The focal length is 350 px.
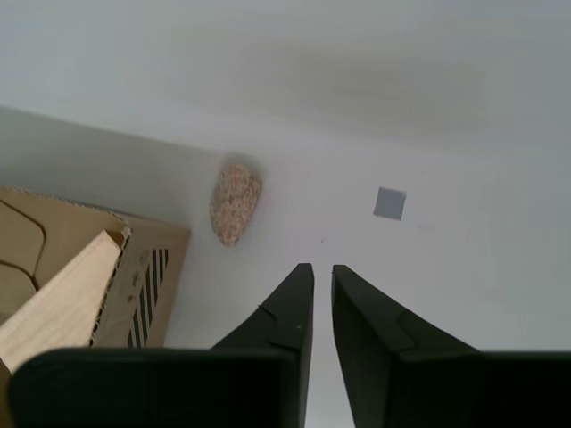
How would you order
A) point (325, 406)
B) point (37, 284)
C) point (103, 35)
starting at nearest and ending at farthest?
point (325, 406)
point (37, 284)
point (103, 35)

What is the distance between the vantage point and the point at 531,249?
0.296 metres

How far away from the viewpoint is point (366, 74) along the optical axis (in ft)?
1.062

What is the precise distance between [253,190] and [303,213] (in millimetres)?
50

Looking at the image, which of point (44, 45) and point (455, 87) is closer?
point (455, 87)

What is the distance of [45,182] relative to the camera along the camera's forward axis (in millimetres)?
338

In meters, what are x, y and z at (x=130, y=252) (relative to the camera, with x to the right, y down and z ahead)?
(-0.096, 0.022, 0.207)

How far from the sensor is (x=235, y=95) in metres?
0.332

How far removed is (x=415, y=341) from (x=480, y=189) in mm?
288

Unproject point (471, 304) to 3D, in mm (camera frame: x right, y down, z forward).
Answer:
(154, 76, 296)

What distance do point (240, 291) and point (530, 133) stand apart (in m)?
0.295

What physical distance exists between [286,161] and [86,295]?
7.90 inches

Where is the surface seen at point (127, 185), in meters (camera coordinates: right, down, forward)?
(-0.157, -0.029, 0.331)

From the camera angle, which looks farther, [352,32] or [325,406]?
[352,32]

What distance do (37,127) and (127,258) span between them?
0.794 ft

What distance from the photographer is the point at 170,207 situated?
1.070 ft

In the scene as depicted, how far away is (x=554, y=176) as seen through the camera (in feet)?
0.986

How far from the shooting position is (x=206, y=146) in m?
0.329

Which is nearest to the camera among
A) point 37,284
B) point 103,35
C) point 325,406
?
point 325,406

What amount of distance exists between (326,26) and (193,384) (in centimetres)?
36.0

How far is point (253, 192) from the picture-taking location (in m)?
0.305

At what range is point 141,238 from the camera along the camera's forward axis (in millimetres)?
220

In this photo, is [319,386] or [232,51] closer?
[319,386]
